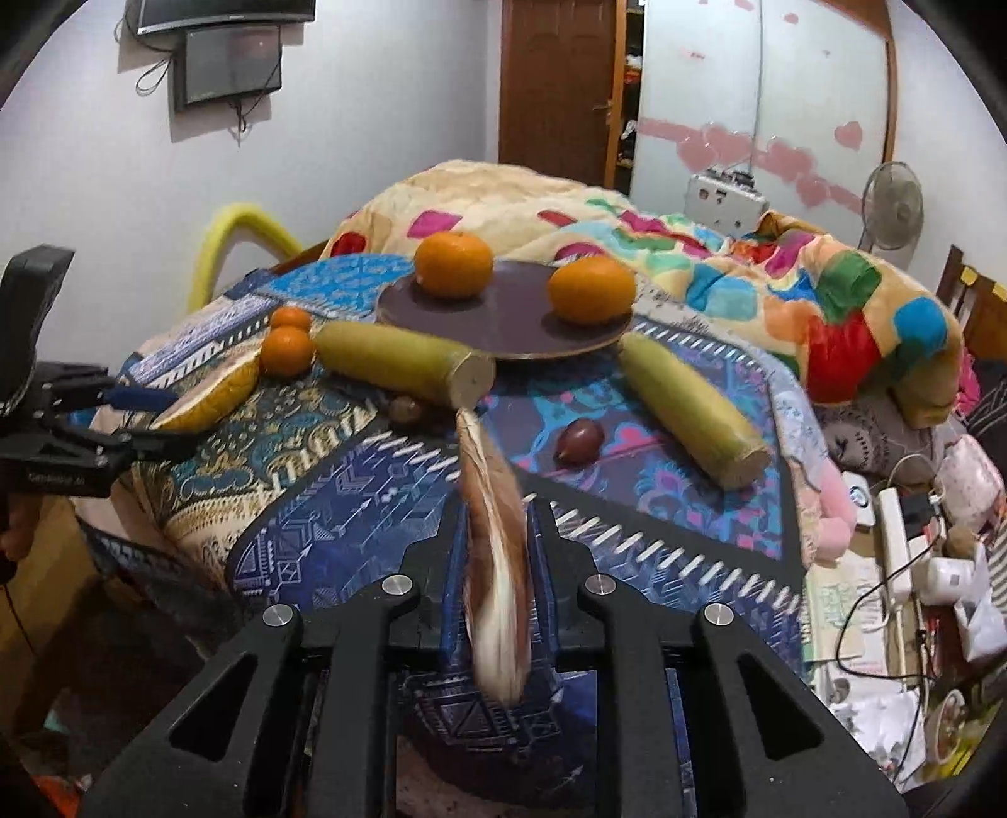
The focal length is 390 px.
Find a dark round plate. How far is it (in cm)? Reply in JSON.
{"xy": [508, 322], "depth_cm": 28.7}
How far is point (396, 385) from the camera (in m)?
0.200
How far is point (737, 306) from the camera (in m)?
0.477
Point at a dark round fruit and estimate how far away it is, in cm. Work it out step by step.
Pixel: (578, 447)
Opposite edges: (575, 466), (585, 419)
Size in the image = √((585 - 575)² + (466 - 419)²) = 48 px
Real size ≈ 2.4 cm
Distance from the camera = focal length · real size / size in the image = 390 · 2.4 / 48 = 19.5 cm
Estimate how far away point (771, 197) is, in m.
1.339
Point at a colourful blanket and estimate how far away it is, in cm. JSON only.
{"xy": [795, 302], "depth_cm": 45.8}
